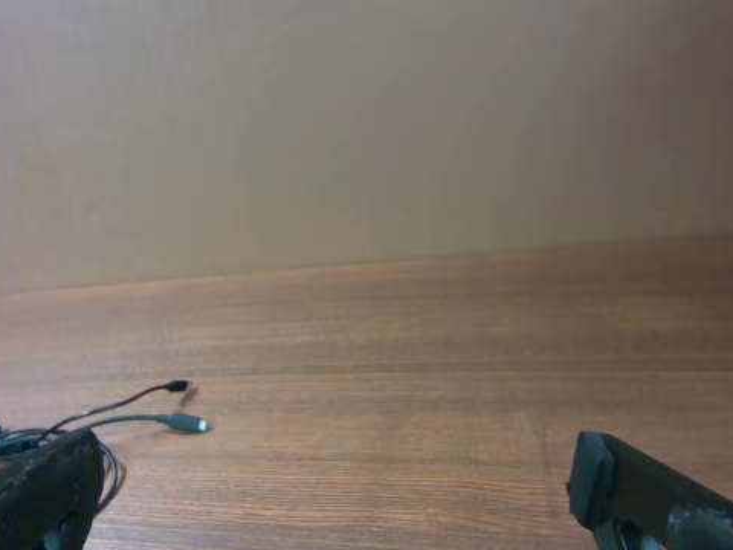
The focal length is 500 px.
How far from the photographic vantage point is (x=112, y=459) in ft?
1.217

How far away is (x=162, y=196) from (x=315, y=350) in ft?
1.049

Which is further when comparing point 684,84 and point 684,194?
point 684,194

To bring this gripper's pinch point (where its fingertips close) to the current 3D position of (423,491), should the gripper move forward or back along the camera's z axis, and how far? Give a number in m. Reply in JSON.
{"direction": "forward", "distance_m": 0.215}

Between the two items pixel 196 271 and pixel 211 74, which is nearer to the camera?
pixel 211 74

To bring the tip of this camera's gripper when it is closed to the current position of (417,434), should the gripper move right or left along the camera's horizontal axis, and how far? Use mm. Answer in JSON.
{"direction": "right", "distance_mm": 40}

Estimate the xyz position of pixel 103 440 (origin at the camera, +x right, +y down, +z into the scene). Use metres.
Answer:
(-0.214, 0.135, 0.391)

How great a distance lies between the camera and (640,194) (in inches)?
22.47

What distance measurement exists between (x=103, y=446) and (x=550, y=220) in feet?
1.698

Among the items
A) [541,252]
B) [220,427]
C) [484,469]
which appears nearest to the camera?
[484,469]

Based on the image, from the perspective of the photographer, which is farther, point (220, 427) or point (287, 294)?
point (287, 294)

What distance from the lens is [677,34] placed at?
0.494m

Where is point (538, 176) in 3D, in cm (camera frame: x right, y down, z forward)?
(19.5, -11.2, 57.3)

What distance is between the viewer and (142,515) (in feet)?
1.047

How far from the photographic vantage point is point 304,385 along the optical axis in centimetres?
42.4

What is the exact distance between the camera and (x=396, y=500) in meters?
0.307

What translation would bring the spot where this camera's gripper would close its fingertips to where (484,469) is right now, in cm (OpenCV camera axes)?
(8.0, 9.0, 22.4)

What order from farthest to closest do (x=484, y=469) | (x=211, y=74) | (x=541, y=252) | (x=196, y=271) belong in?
(x=196, y=271), (x=541, y=252), (x=211, y=74), (x=484, y=469)

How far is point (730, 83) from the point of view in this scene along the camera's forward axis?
0.510 metres

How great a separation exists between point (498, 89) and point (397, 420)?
0.367 meters

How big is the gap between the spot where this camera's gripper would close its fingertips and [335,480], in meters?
0.253

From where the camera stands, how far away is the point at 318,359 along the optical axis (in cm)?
45.9

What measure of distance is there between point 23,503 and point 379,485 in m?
0.276

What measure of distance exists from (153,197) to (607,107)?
0.547 metres

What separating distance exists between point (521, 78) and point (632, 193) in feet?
0.606

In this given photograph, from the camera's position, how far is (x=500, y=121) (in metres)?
0.549

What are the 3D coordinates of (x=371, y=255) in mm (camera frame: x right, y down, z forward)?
(6, -25, 640)
